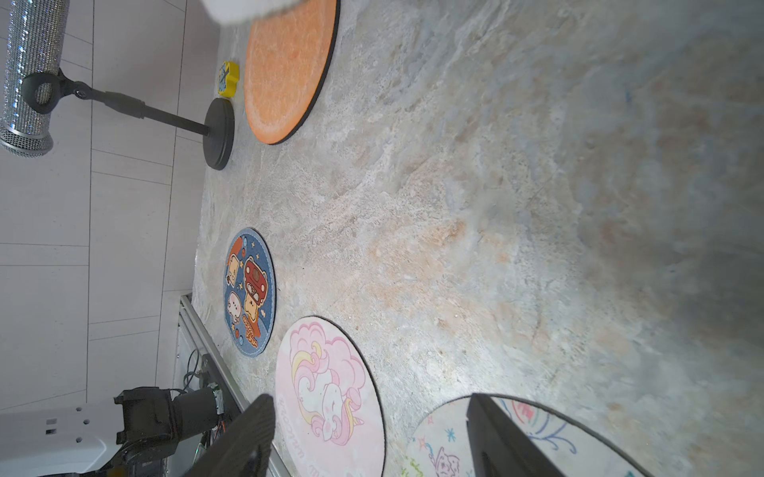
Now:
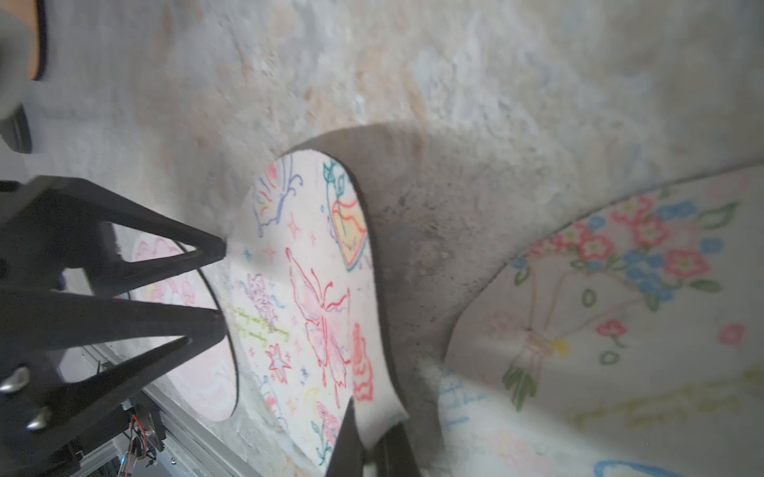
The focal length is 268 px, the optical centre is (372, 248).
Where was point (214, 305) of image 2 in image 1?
[380, 429]
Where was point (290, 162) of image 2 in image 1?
[560, 430]
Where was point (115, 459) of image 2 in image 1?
[198, 453]
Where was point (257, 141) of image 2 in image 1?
[522, 381]
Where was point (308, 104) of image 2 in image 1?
[610, 413]
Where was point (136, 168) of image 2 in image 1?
[346, 275]
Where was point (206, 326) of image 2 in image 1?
moved
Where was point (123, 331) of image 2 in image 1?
moved
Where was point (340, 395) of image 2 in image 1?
out of view
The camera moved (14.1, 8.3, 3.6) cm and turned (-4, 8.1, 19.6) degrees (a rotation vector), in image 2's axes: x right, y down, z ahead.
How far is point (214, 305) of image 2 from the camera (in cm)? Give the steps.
Match in image 1: (380, 429)
Lens distortion: small, but non-square pixels can throw off triangulation
Depth by eye ≈ 20.4 cm
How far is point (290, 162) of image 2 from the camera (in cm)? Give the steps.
Match in image 1: (560, 430)
Lens distortion: small, but non-square pixels can throw off triangulation
Depth by eye ≈ 12.7 cm
